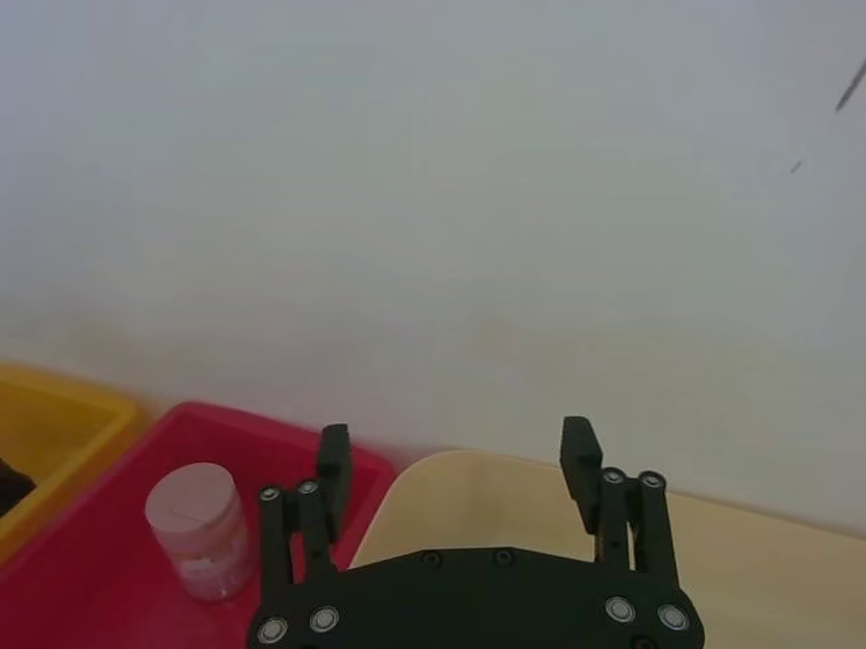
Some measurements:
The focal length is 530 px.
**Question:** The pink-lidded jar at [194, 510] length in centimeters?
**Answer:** 8.9cm.

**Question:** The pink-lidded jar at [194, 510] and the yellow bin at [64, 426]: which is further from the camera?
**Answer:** The yellow bin.

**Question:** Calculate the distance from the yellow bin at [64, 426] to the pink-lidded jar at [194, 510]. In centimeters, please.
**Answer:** 19.2cm.

